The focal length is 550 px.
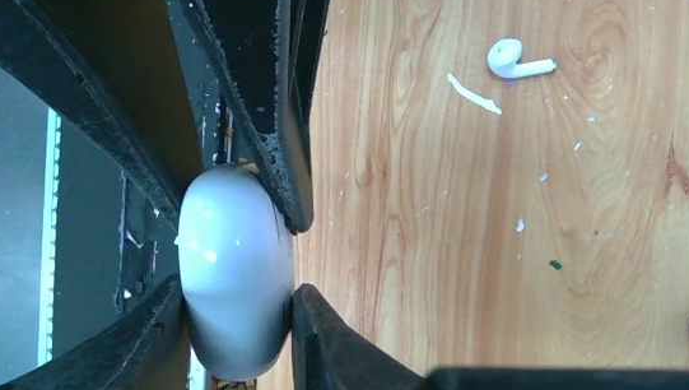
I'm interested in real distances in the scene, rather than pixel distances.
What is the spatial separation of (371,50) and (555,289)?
158 mm

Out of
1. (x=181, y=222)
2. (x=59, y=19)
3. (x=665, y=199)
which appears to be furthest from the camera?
(x=665, y=199)

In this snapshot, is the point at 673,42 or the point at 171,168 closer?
the point at 171,168

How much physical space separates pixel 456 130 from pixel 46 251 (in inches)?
10.84

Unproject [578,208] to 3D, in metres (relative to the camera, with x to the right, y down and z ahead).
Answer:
(0.113, 0.007, 0.288)

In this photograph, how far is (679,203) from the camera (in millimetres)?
279

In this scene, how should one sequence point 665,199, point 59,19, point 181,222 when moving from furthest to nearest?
point 665,199, point 181,222, point 59,19

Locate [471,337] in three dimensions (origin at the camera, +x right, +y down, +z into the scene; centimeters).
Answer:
(6.5, 7.4, 29.4)

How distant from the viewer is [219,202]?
11.8cm

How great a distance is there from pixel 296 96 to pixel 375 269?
0.625 ft

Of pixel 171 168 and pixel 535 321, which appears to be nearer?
pixel 171 168

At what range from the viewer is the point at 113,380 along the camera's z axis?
0.077 meters

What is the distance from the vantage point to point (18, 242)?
1.162ft

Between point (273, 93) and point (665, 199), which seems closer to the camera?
point (273, 93)

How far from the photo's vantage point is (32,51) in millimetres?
91

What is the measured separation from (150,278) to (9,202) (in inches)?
4.93

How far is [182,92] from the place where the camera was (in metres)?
0.142

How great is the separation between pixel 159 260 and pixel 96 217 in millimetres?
54

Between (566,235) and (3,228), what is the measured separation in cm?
35.8

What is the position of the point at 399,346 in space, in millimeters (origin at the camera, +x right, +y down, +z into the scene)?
(29, 82, 302)

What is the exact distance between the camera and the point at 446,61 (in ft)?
0.996

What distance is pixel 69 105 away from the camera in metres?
0.103

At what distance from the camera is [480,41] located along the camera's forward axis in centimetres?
30.1
